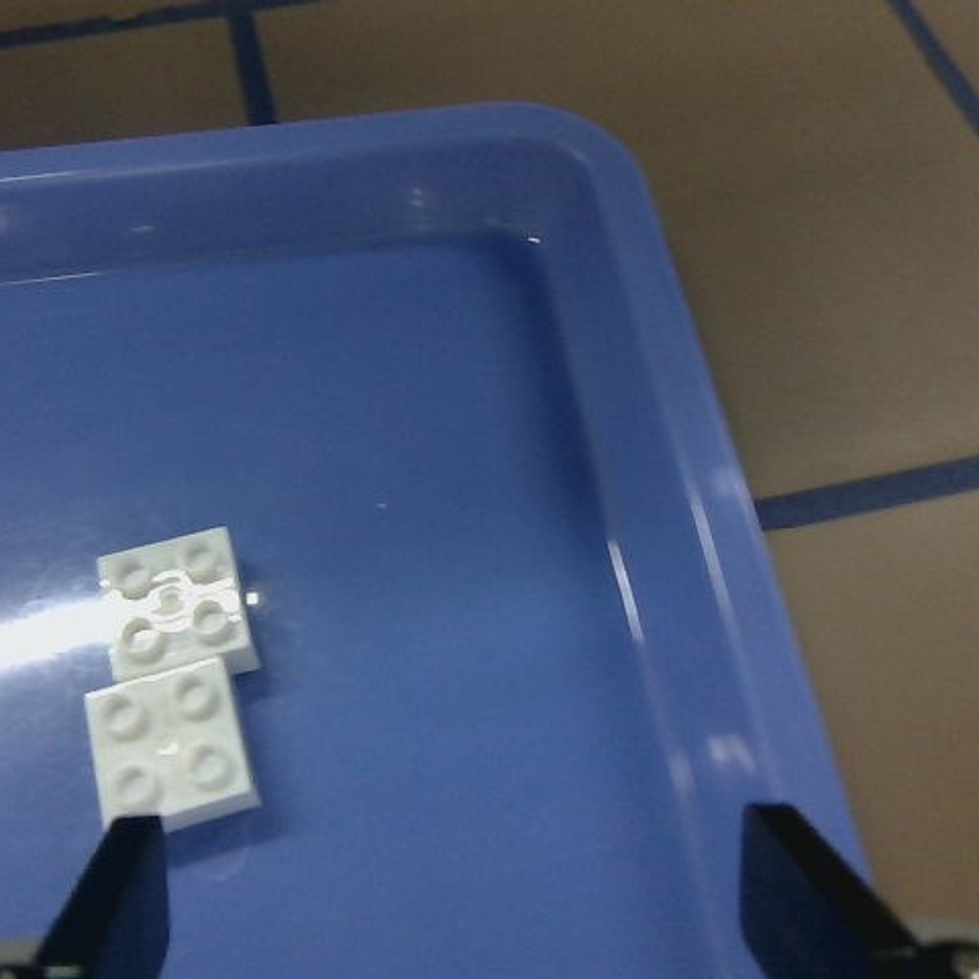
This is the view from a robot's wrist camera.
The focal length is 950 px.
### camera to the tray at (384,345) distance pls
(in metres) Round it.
Approximately 0.28 metres.

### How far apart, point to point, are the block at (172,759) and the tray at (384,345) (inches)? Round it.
Approximately 5 inches.

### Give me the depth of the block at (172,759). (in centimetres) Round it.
Approximately 21 centimetres.

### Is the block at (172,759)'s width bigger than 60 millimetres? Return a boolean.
False

